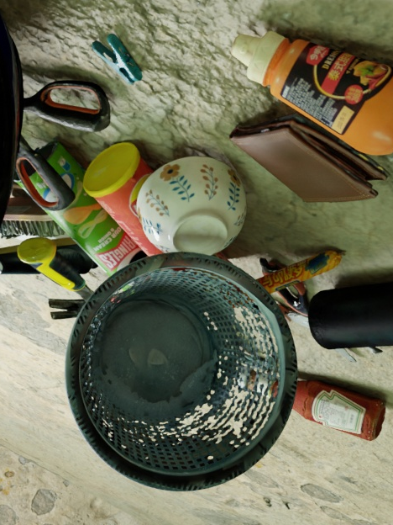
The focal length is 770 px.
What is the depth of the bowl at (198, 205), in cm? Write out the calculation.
Opposite edges: (135, 205), (246, 205)
Physical size parallel to the image plane ≈ 11.2 cm
Size in the image = 246 - 135 = 111 px
Distance from the camera = focal length * physical size / size in the image = 770 * 11.2 / 111 = 77.7 cm
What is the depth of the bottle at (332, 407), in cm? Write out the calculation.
Opposite edges: (294, 395), (383, 423)
Physical size parallel to the image plane ≈ 13.2 cm
Size in the image = sqrt((383 - 294)^2 + (423 - 395)^2) = 93 px
Distance from the camera = focal length * physical size / size in the image = 770 * 13.2 / 93 = 109.3 cm
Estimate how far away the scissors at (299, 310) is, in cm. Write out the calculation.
Opposite edges: (264, 257), (373, 353)
Physical size parallel to the image plane ≈ 17.8 cm
Size in the image = sqrt((373 - 264)^2 + (353 - 257)^2) = 145 px
Distance from the camera = focal length * physical size / size in the image = 770 * 17.8 / 145 = 94.5 cm
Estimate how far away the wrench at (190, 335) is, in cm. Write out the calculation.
Opposite edges: (100, 333), (253, 350)
Physical size parallel to the image plane ≈ 21.3 cm
Size in the image = sqrt((253 - 100)^2 + (350 - 333)^2) = 154 px
Distance from the camera = focal length * physical size / size in the image = 770 * 21.3 / 154 = 106.5 cm
